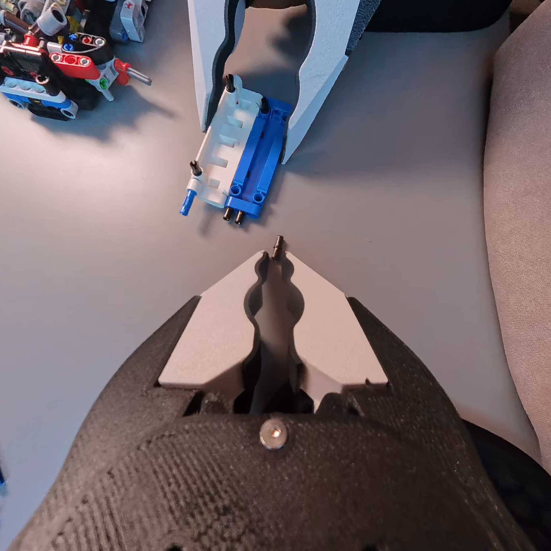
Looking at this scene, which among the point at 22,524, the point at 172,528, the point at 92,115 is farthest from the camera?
the point at 92,115

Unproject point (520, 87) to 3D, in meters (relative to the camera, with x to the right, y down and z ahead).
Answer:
(0.165, -0.127, 0.156)

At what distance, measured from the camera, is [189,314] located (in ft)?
0.28

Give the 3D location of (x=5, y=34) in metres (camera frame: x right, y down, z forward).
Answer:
(-0.159, -0.142, 0.136)

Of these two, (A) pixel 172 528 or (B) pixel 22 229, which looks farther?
(B) pixel 22 229

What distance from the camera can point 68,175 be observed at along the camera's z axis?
154mm

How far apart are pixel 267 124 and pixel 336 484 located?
0.19 metres

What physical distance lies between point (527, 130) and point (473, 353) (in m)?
0.15

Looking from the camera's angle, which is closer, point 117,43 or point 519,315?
point 519,315

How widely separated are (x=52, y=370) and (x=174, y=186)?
0.439ft

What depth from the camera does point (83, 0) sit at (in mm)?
161

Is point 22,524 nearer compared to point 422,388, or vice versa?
point 422,388

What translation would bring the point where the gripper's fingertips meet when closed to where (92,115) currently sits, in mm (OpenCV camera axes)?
(-128, -98, 9)

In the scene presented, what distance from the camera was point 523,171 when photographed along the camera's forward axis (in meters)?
0.15

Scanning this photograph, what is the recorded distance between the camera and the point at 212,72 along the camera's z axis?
130 millimetres

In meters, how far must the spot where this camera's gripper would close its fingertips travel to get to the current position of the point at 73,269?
0.13

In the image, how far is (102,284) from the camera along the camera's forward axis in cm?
14.5

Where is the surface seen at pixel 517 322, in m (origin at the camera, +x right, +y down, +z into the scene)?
(0.155, 0.031, 0.148)

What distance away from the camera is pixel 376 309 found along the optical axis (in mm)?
156

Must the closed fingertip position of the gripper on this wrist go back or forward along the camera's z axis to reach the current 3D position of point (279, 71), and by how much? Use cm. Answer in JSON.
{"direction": "forward", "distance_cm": 2.7}

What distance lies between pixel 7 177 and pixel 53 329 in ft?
0.34

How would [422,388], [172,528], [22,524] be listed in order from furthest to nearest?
[22,524]
[422,388]
[172,528]

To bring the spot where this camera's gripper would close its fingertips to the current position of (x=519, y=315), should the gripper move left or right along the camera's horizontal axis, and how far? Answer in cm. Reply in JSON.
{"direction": "right", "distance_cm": 15.6}

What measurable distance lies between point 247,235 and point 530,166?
18.6 cm

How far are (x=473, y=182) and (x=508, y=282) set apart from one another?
0.08 metres

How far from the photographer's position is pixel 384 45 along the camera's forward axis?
0.626 feet

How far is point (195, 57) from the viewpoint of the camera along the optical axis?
13.0 cm
